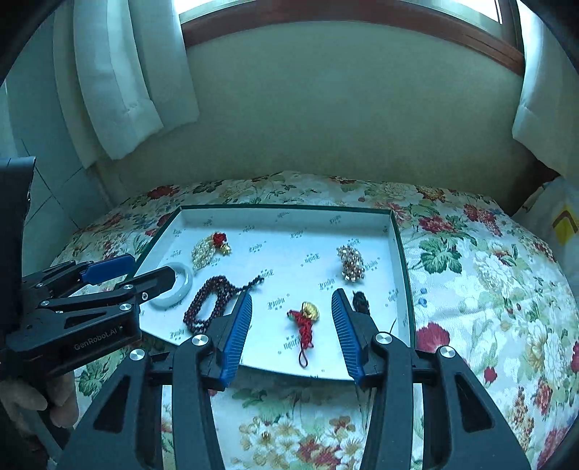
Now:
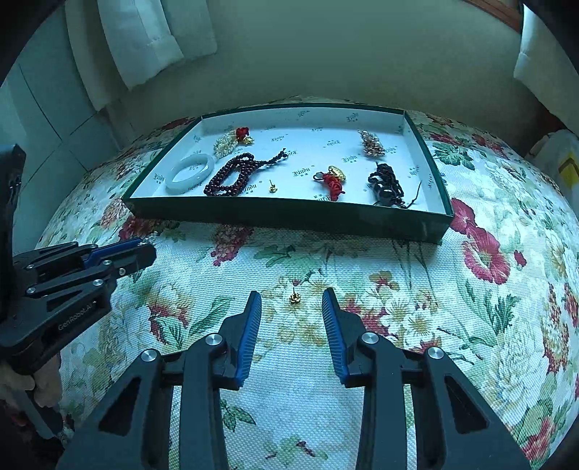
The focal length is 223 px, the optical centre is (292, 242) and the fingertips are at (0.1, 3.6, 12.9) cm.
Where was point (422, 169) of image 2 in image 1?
[401, 298]
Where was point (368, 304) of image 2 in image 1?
[325, 443]
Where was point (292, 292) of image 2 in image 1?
[264, 430]
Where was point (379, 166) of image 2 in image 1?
[356, 296]
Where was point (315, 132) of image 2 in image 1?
[294, 240]
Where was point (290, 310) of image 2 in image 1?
[262, 443]
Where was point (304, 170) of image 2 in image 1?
[279, 301]
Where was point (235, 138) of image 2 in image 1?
[212, 245]
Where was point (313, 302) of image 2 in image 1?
[280, 439]
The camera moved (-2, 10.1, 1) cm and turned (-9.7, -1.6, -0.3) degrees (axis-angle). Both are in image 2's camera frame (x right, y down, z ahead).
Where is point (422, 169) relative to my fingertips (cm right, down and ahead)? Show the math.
Same point in image 1: (401, 298)
Lens distortion: too large to triangulate
Depth by eye ≈ 19.7 cm
Right of the camera ≈ 13.8 cm
Down from the camera ≈ -7.8 cm
Offset = (right, down, depth) - fingertips = (13.8, -7.8, 19.7) - (0.1, 3.6, 12.9) = (13.7, -11.4, 6.8) cm
If I closed now, would that point be between the fingertips? no
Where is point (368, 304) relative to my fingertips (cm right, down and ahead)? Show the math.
Same point in image 1: (325, 443)
Lens distortion: too large to triangulate
Depth by eye ≈ 14.0 cm
Right of the camera ≈ 5.1 cm
Down from the camera ≈ 4.2 cm
Offset = (right, down, depth) - fingertips = (5.1, 4.2, 14.0) - (0.1, 3.6, 12.9) = (5.0, 0.6, 1.1) cm
If I closed now, would that point be between the fingertips? no
